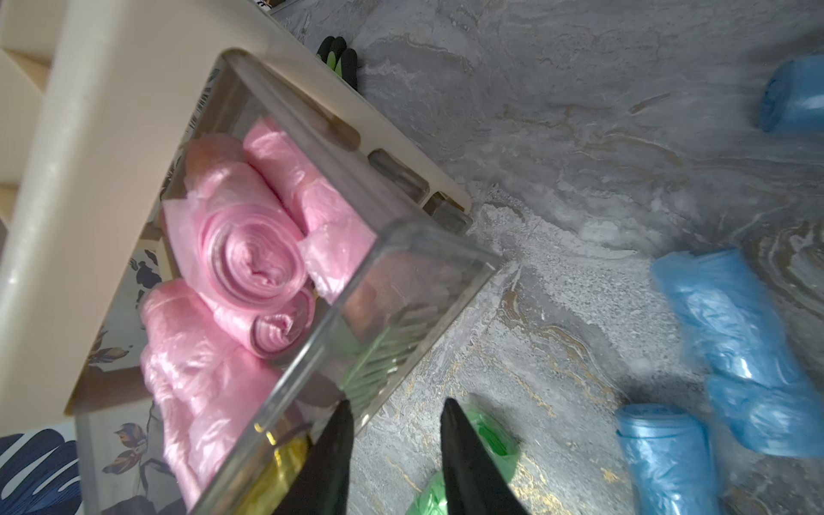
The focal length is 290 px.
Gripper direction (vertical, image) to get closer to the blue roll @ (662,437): down.
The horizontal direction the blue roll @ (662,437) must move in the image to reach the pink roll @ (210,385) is left.
